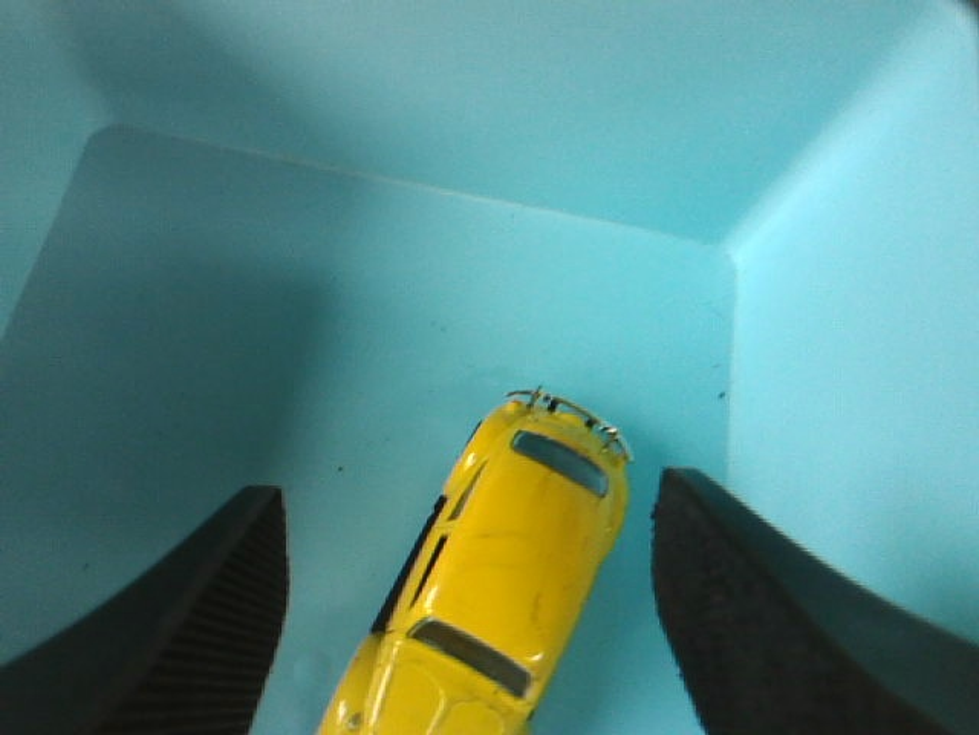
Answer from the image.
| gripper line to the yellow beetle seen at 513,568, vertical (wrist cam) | Down 4.7 cm. |
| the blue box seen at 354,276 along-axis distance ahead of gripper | 13.3 cm. |
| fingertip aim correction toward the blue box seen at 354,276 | Left 4.1 cm / up 0.6 cm. |
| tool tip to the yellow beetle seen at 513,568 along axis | 5.6 cm. |
